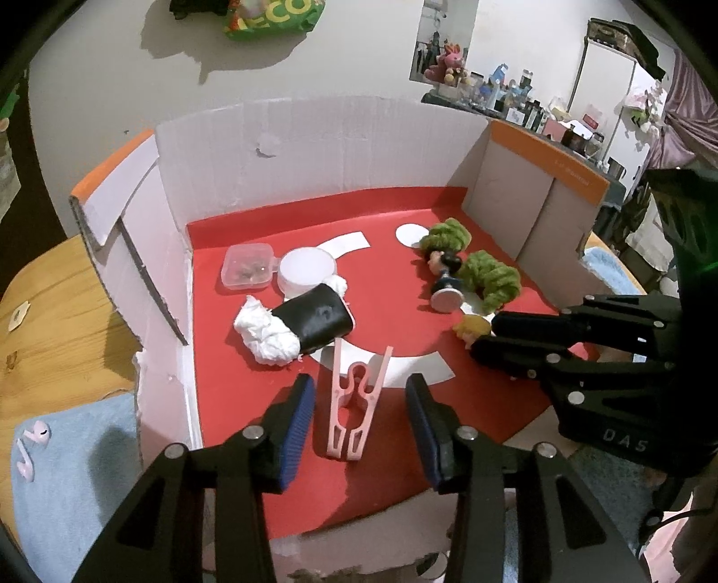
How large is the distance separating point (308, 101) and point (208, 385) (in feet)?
0.617

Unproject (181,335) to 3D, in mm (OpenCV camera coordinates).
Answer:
(-105, 14, 138)

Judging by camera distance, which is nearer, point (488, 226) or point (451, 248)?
point (451, 248)

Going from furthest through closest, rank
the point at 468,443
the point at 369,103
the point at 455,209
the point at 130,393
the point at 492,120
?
the point at 455,209 > the point at 492,120 > the point at 369,103 > the point at 130,393 > the point at 468,443

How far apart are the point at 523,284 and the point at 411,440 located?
0.529 feet

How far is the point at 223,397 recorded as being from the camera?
0.409 ft

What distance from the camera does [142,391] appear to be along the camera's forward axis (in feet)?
0.257

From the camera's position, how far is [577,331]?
0.117 metres

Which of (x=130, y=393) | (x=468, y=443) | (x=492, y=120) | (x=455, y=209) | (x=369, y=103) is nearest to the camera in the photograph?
(x=468, y=443)

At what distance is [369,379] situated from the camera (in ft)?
0.443

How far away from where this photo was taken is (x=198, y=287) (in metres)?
0.169

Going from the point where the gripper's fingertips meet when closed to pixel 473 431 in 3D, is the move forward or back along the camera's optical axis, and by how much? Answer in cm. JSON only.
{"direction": "back", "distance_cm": 5.6}

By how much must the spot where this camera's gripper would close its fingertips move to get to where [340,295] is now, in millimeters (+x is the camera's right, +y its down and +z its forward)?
(-10, -44, 21)

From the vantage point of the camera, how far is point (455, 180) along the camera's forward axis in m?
0.234

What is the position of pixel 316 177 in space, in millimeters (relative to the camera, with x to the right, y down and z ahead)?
(-33, -102, 190)

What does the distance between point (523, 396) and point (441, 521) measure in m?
0.087

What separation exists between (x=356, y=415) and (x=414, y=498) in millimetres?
49

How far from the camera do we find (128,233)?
8.4cm

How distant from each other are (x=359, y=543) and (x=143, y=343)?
0.121 m

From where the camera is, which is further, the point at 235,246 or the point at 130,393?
the point at 235,246

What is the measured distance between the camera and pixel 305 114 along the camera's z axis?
151mm

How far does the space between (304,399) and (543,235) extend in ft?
0.722

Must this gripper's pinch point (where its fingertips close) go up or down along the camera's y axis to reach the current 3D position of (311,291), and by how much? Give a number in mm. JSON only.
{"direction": "up", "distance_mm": 46}

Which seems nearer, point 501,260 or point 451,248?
point 451,248

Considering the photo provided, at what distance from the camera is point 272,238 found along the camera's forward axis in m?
0.204

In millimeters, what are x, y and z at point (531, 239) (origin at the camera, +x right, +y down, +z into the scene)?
(150, -63, 202)

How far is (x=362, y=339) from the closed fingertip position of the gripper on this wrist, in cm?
3.2
